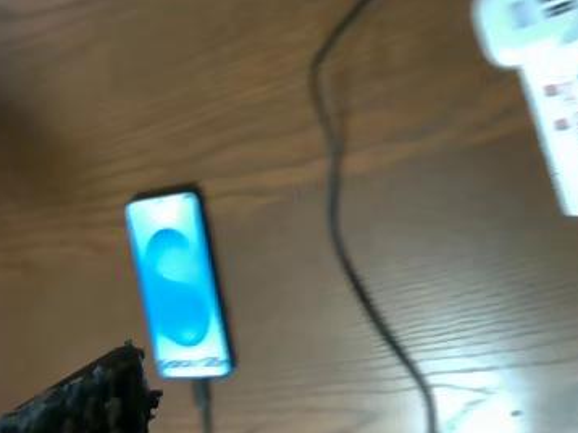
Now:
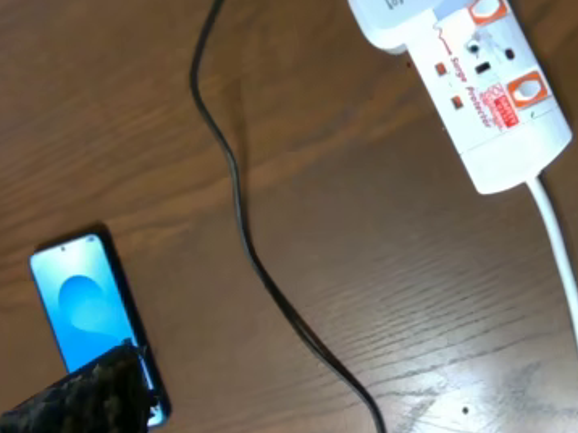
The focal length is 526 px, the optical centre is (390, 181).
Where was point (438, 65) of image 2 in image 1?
[549, 86]
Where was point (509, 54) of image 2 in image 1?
out of view
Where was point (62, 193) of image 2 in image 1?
[165, 149]
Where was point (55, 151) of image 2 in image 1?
[165, 109]
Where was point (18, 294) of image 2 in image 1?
[112, 235]
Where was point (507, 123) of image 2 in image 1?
out of view
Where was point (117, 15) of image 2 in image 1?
out of view
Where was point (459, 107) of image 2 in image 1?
[563, 129]
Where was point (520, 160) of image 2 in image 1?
out of view
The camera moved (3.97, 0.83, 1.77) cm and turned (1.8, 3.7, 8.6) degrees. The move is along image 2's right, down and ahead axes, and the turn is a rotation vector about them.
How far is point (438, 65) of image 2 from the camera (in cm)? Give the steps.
In image 1: (549, 86)
Lens distortion: small
Without the rotation = (549, 86) rotated by (-1.8, -3.7, -8.6) degrees = (498, 85)
Disparity in x = 498 - 438 = 60 px
Pixels from centre = 498 - 390 = 108 px
Depth = (focal length * move right - pixels from centre * move ahead) / disparity = (526 * 3.97 - 108 * 1.77) / 60 = (2088.22 - 191.16) / 60 = 1897.06 / 60 = 31.6 cm
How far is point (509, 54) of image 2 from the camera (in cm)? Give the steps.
In image 1: out of view, so can't triangulate
Depth ~ 30.3 cm
